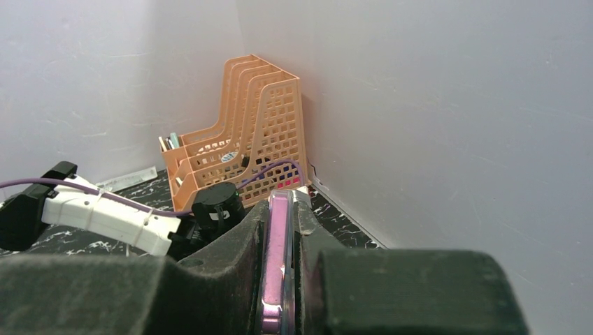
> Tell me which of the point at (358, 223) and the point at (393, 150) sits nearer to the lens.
The point at (393, 150)
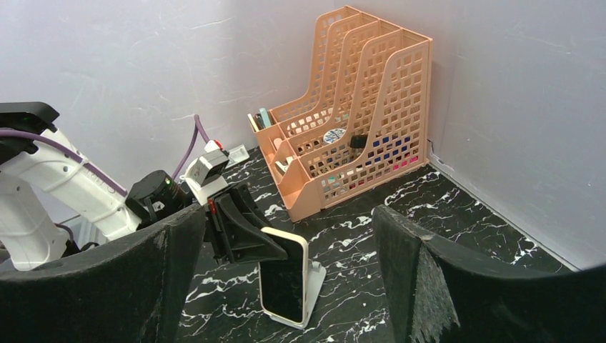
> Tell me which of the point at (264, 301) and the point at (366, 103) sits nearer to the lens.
The point at (264, 301)
